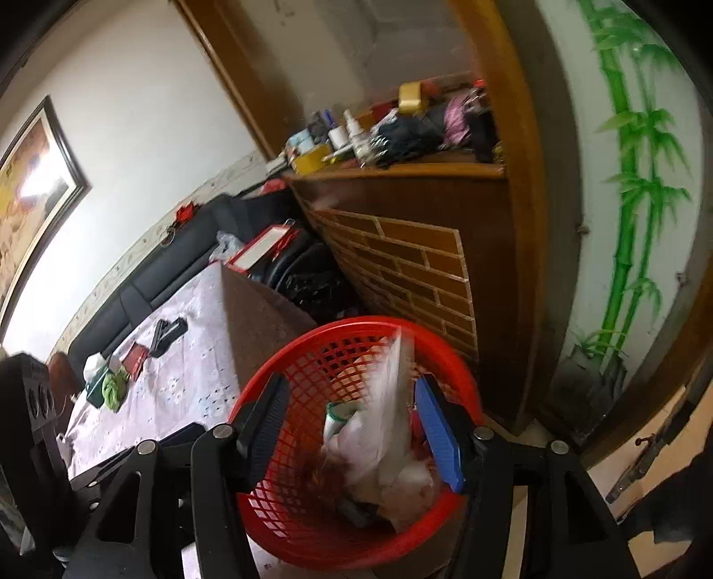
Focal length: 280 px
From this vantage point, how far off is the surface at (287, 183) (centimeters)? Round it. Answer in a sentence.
The surface at (287, 183) is at a depth of 122 cm.
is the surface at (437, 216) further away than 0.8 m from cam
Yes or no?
no
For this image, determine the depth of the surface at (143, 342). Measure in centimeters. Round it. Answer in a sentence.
The surface at (143, 342) has a depth from the camera of 56 cm.
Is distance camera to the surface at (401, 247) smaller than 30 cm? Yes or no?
no
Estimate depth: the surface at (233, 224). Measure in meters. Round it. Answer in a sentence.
From where the picture was taken, the surface at (233, 224) is about 1.34 m away.
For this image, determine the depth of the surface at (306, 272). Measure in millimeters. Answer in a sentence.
The distance between the lens and the surface at (306, 272) is 1106 mm.
